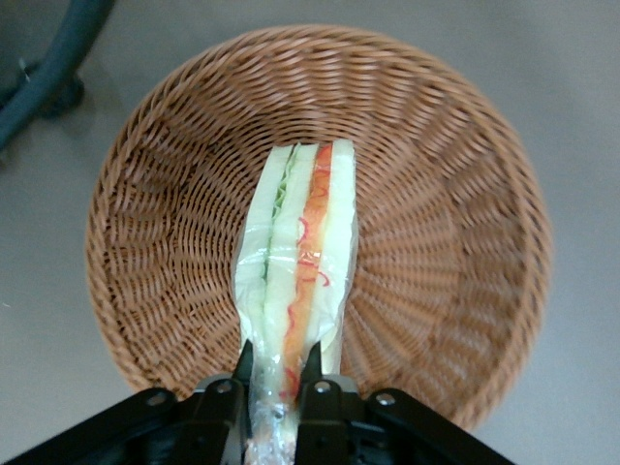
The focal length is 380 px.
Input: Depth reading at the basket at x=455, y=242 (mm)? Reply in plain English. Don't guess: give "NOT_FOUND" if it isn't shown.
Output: From the viewpoint of this photo, the basket at x=455, y=242 is 263 mm away.
